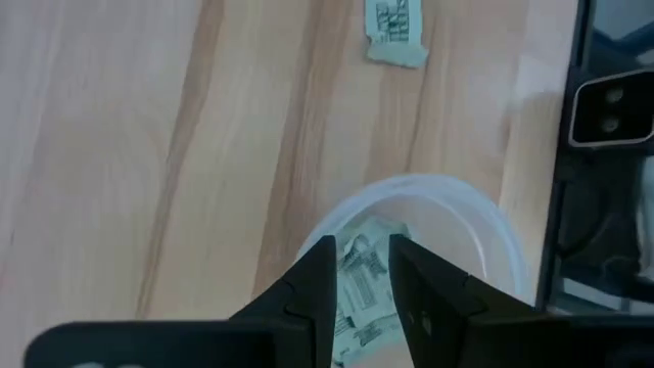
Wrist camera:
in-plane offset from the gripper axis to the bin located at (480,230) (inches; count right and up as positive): (3.2, -1.4)
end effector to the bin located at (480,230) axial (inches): 3.2
